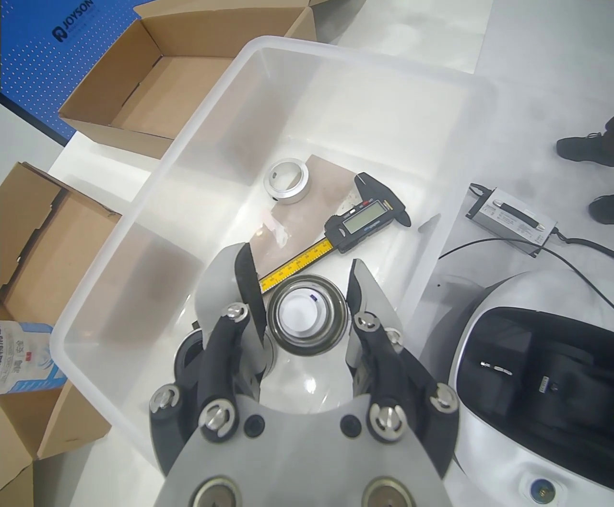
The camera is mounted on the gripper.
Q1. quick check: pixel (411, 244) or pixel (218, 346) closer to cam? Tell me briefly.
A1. Should be pixel (218, 346).

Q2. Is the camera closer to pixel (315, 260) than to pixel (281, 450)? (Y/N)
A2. N

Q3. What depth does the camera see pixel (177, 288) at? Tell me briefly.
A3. Approximately 222 millimetres.

